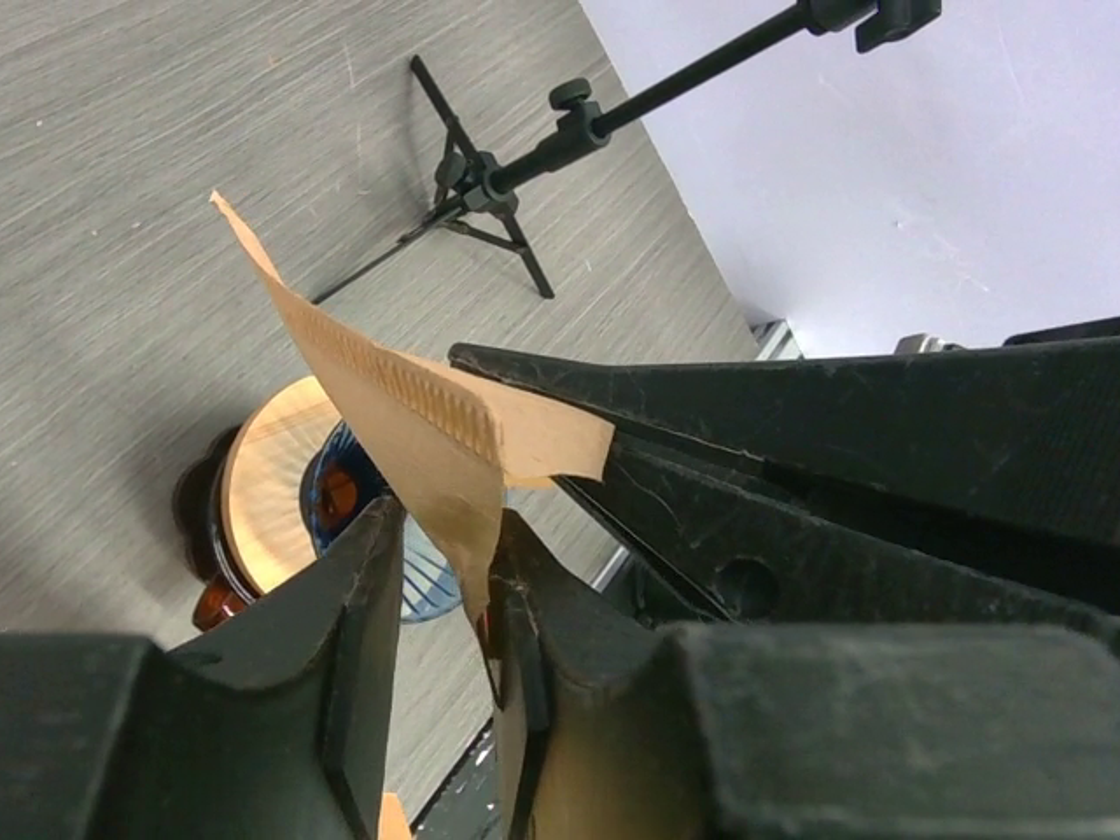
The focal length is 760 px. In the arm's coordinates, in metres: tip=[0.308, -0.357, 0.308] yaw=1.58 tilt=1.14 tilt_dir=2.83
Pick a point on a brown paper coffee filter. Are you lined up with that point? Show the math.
Brown paper coffee filter: at (461, 436)
Going straight down, the gripper lands at: (125, 535)
Gap right in the image: about -0.021 m (as if seen from straight overhead; perspective puts the point's pixel right of the landing spot)
Gap up in the image: about 0.009 m
Image right, in the arm's axes = (cos(yaw), sin(yaw)) = (cos(1.58), sin(1.58)) = (-0.009, 1.000)
Image up, in the arm's axes = (-sin(yaw), cos(yaw)) = (-1.000, -0.009)
Move = gap right * image right + gap up * image up = -0.021 * (-0.009, 1.000) + 0.009 * (-1.000, -0.009) = (-0.009, -0.021) m
Goal = tip + move = (0.308, -0.357) + (-0.009, -0.021) = (0.299, -0.378) m
Length of the move = sqrt((-0.009)^2 + (-0.021)^2) = 0.023 m
Lined up (within 0.02 m)? 0.023 >= 0.02, so no
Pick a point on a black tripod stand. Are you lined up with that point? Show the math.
Black tripod stand: at (476, 182)
Going straight down, the gripper lands at: (125, 535)
Gap right in the image: about 0.165 m
Gap up in the image: about 0.206 m
Image right, in the arm's axes = (cos(yaw), sin(yaw)) = (cos(1.58), sin(1.58)) = (-0.009, 1.000)
Image up, in the arm's axes = (-sin(yaw), cos(yaw)) = (-1.000, -0.009)
Move = gap right * image right + gap up * image up = 0.165 * (-0.009, 1.000) + 0.206 * (-1.000, -0.009) = (-0.207, 0.163) m
Goal = tip + move = (0.308, -0.357) + (-0.207, 0.163) = (0.101, -0.194) m
Length of the move = sqrt((-0.207)^2 + 0.163^2) = 0.263 m
Lined up (within 0.02 m)? 0.263 >= 0.02, so no
